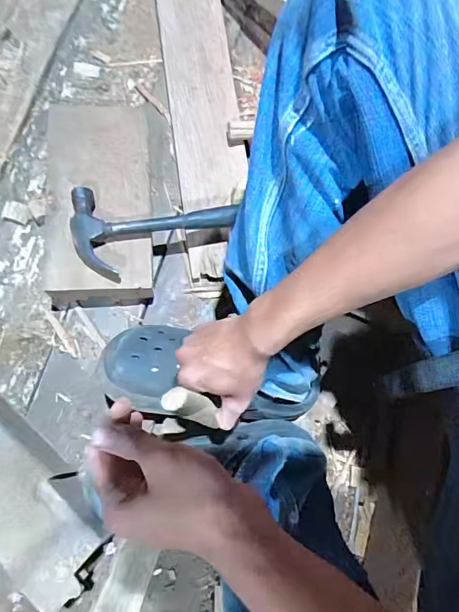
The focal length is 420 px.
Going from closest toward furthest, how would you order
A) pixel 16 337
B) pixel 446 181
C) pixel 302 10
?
pixel 446 181, pixel 302 10, pixel 16 337

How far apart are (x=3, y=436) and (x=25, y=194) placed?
1.279ft

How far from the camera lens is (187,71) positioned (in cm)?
70.5

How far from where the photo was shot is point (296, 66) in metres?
0.338

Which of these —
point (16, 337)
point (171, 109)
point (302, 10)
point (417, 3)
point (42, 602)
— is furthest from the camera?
point (171, 109)

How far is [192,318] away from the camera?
0.603 metres

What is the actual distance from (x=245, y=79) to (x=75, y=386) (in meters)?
0.573

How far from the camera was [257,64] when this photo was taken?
742 mm

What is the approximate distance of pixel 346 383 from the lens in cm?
57.5

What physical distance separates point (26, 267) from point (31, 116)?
27.0cm

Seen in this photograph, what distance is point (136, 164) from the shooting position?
0.615 meters

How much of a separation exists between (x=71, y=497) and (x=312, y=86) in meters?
0.440

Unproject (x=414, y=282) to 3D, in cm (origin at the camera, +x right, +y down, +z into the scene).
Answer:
(13.3, -1.6, 30.1)

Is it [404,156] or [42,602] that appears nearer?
[404,156]

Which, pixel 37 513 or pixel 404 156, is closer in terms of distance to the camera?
pixel 404 156

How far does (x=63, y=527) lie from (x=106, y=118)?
53.7cm

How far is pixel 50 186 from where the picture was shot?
594mm

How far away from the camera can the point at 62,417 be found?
1.843 ft

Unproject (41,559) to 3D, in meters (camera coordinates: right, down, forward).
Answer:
(-0.186, 0.251, 0.407)

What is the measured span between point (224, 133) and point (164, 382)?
1.295 feet

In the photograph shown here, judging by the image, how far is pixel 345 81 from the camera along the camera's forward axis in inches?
11.94

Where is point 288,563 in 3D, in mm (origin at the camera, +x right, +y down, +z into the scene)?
(31, 136, 216)
